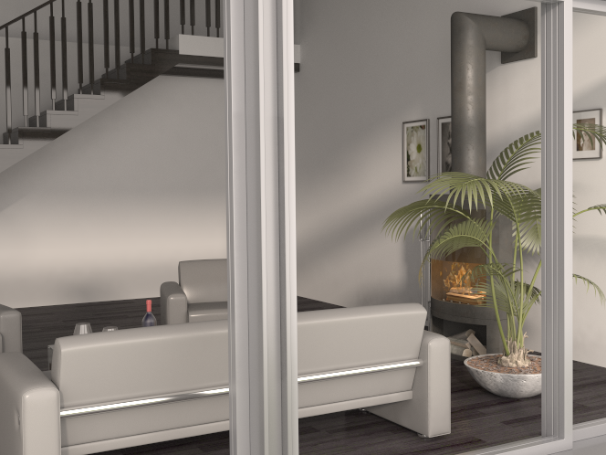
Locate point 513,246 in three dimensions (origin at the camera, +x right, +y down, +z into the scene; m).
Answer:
(1.70, 0.15, 6.50)

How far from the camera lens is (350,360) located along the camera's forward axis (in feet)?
12.9

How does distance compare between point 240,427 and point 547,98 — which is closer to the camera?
point 240,427

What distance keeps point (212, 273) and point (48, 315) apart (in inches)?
108

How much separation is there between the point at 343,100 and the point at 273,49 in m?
5.74

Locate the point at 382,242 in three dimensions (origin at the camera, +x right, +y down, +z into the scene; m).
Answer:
(0.81, 0.15, 8.16)

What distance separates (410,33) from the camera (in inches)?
300

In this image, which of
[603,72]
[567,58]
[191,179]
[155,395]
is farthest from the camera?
[191,179]

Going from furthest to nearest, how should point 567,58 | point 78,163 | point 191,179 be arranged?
point 191,179 > point 78,163 > point 567,58

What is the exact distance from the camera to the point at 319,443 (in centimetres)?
412

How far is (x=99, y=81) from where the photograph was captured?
853 centimetres

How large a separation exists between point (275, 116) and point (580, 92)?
3521 mm

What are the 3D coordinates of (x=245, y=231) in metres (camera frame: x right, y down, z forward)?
(-0.22, 0.02, 3.12)

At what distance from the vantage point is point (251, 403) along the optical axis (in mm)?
3142

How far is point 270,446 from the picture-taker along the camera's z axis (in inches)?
123

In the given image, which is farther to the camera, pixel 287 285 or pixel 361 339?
pixel 361 339

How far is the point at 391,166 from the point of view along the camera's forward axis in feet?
26.2

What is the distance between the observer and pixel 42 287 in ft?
30.4

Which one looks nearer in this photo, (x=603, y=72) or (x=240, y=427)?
(x=240, y=427)

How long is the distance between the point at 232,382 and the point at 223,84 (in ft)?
24.5

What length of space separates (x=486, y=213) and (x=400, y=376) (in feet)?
6.84

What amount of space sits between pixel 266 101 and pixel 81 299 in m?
6.98

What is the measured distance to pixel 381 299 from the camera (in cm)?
821
